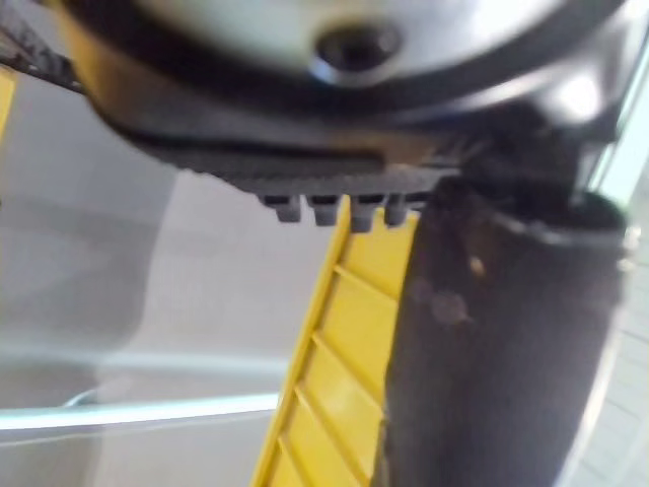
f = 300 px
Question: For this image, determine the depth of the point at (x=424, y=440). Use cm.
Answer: The point at (x=424, y=440) is at a depth of 6.1 centimetres.

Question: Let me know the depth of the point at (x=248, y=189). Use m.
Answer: The z-distance from the camera to the point at (x=248, y=189) is 0.074 metres.

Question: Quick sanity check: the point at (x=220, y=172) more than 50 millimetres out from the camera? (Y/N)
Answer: Y

